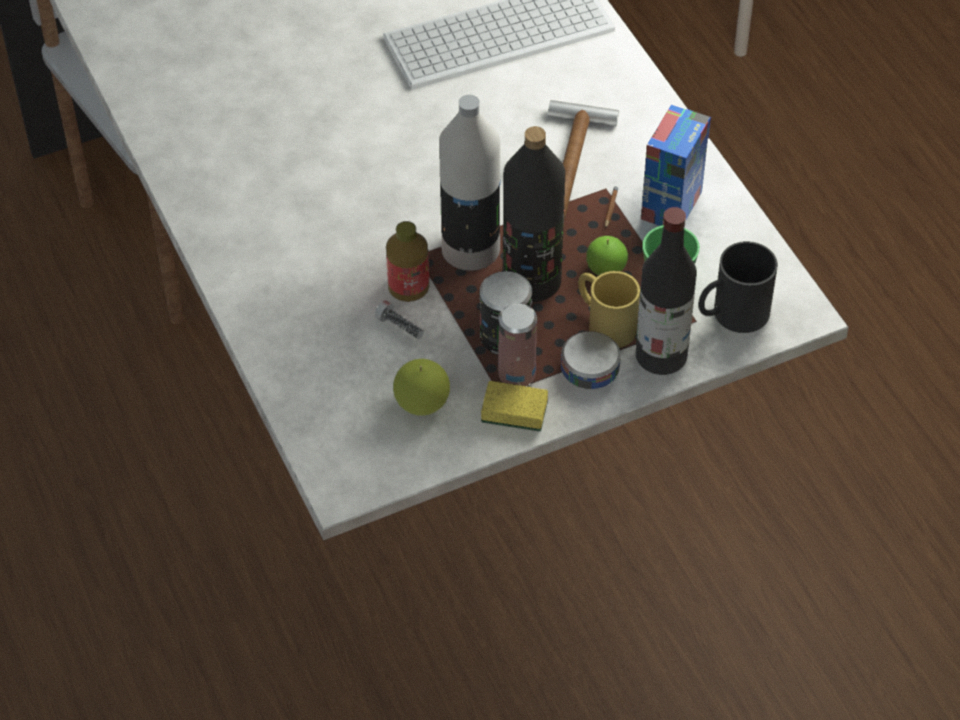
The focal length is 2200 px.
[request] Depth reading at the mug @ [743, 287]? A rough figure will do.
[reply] ~3.1 m
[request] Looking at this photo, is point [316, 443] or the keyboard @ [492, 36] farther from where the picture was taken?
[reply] the keyboard @ [492, 36]
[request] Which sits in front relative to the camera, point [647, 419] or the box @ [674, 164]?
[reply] the box @ [674, 164]
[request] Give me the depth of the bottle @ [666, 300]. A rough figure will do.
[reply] ~3.0 m
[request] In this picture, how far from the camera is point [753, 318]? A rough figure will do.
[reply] ~3.2 m
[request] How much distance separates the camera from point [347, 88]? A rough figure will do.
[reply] ~3.5 m
